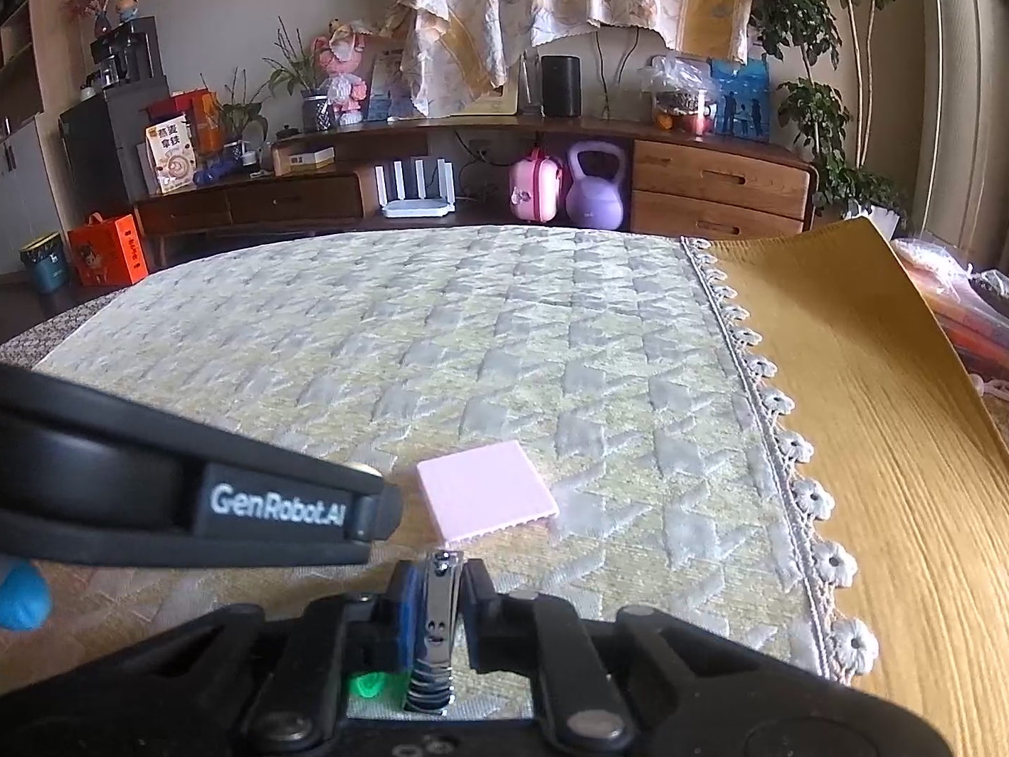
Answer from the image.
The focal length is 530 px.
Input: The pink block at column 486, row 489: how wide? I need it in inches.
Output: About 1.7 inches
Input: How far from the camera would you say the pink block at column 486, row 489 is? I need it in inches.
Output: About 7.5 inches
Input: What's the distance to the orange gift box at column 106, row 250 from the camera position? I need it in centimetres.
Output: About 190.3 centimetres
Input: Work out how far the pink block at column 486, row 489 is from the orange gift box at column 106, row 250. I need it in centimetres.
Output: About 245.7 centimetres
